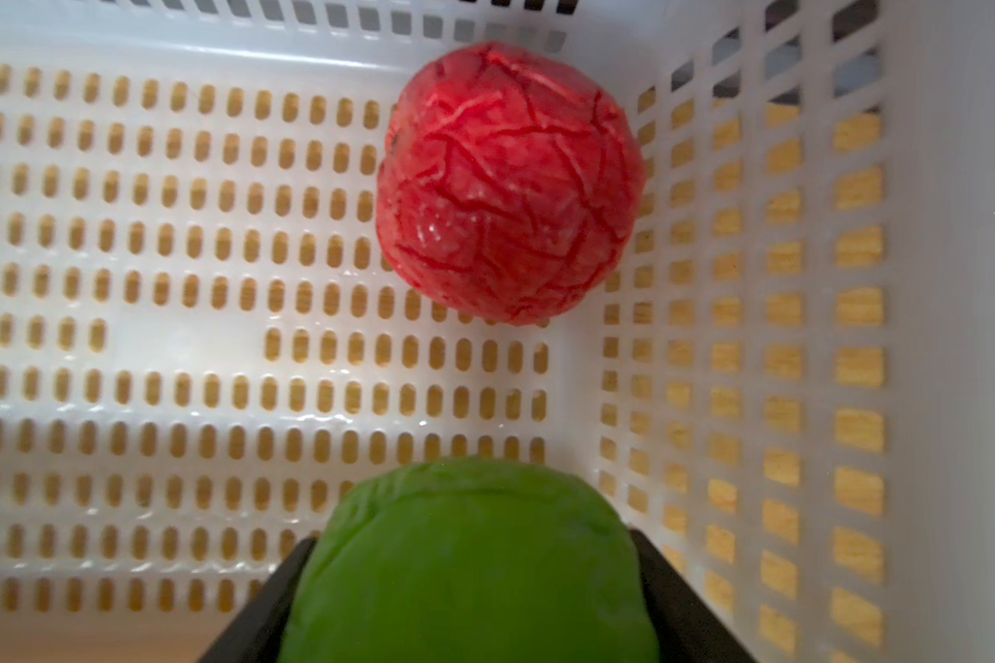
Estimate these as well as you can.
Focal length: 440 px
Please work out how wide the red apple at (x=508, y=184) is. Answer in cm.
5.9 cm
